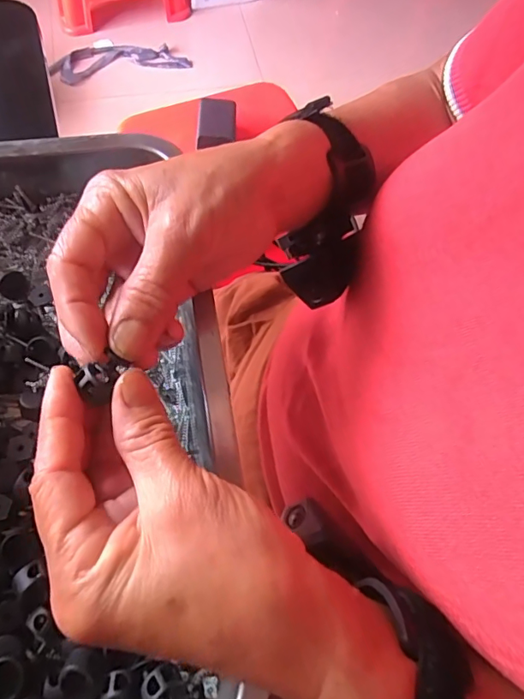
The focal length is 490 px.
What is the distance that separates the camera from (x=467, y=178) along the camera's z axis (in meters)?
0.204

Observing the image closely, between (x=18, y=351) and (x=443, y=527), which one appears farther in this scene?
(x=18, y=351)

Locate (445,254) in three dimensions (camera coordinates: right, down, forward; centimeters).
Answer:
(7.7, -4.1, 20.9)

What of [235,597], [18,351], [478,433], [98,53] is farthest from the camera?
[98,53]

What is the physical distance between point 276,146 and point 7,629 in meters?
0.253

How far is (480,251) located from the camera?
7.76 inches

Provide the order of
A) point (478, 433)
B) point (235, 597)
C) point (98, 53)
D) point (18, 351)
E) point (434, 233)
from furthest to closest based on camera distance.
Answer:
1. point (98, 53)
2. point (18, 351)
3. point (434, 233)
4. point (478, 433)
5. point (235, 597)

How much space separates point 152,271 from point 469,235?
0.426 ft

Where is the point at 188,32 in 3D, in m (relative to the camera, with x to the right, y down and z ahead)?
(-0.235, -1.021, 1.426)

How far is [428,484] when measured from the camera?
0.188 metres

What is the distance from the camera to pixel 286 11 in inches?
59.77

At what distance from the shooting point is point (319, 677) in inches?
6.55

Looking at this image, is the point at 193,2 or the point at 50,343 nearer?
the point at 50,343

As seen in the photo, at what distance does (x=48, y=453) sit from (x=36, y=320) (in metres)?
0.129

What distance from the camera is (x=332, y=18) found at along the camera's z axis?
154.7cm

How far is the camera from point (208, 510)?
0.169 m

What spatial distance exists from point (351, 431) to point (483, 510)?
85mm

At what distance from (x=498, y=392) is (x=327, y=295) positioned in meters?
0.114

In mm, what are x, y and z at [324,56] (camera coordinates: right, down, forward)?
(212, -986, 1533)

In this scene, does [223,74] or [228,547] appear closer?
[228,547]

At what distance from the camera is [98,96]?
127.5cm

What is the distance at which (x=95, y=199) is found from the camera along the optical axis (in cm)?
19.7

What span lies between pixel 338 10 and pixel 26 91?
1610 millimetres
